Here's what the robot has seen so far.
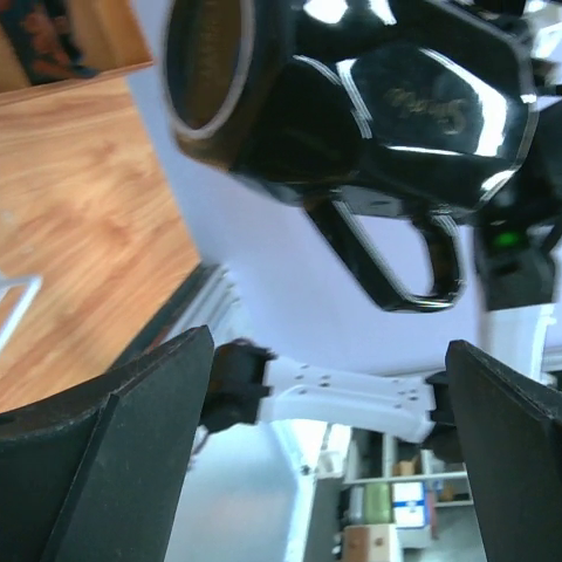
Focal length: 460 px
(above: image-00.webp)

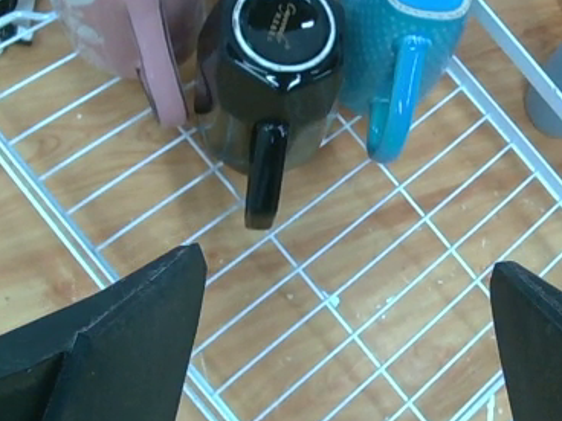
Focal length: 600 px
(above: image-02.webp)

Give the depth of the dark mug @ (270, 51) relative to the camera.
26.5 cm
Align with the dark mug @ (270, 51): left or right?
Left
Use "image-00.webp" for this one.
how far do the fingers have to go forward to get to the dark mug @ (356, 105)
3.0 cm
